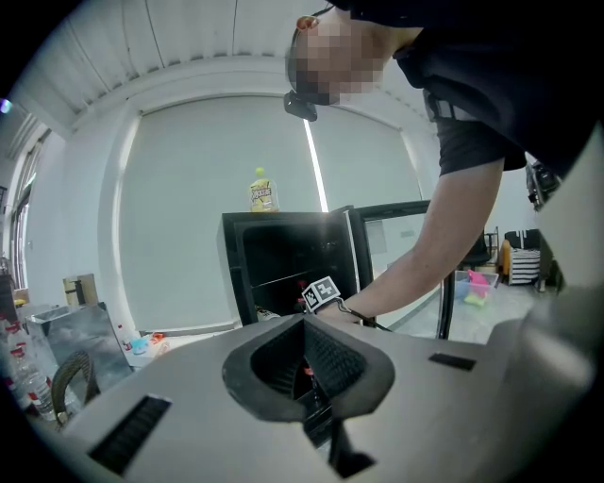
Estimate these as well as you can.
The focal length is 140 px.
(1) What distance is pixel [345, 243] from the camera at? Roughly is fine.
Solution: Approximately 47 cm
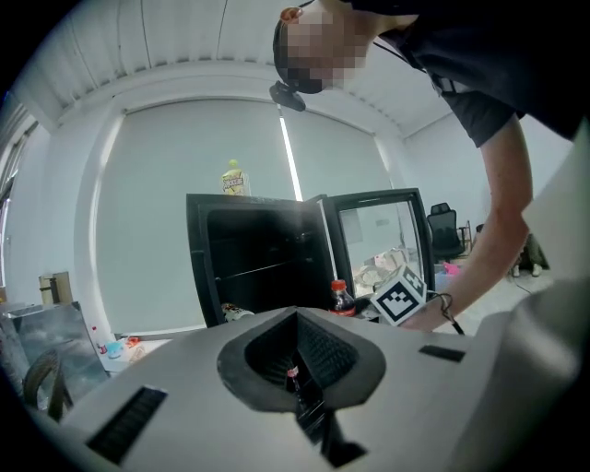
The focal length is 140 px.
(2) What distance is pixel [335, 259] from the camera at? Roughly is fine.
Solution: Approximately 43 cm
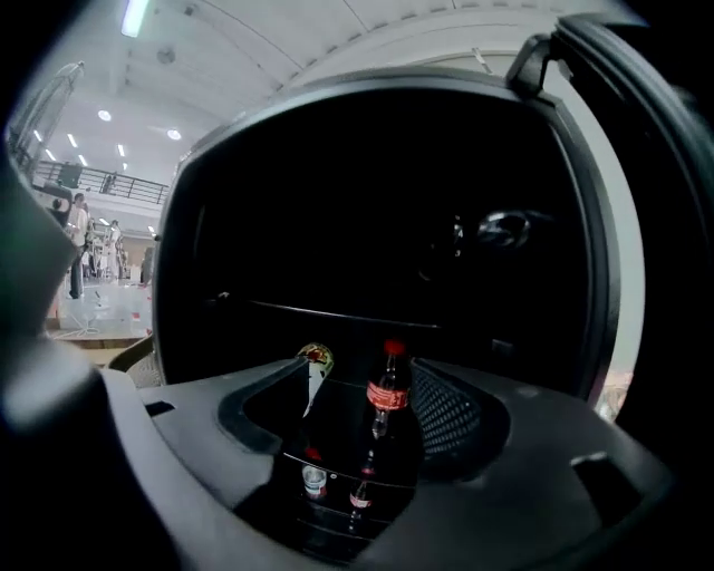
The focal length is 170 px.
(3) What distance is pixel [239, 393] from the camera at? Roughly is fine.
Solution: Approximately 4 cm
